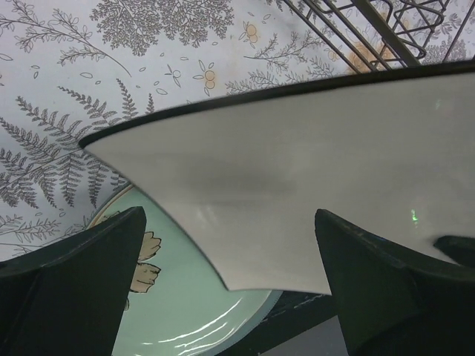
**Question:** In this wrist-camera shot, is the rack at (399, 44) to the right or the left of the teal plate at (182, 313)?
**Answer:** right

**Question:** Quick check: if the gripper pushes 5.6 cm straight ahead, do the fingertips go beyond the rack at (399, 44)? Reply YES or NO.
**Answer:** NO

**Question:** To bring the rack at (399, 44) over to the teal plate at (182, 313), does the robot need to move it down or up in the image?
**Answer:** down

